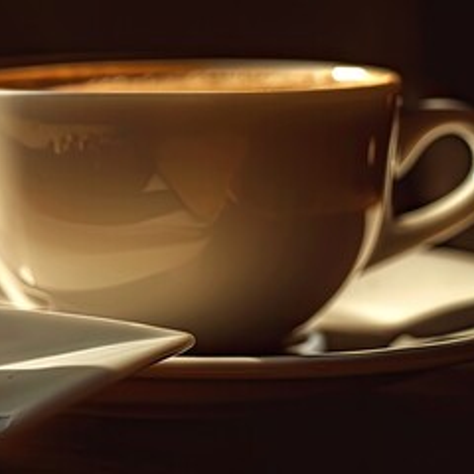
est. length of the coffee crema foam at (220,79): 7 centimetres
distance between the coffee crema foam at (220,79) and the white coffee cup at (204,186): 6 centimetres
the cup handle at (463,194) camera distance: 52 centimetres
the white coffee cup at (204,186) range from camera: 47 centimetres
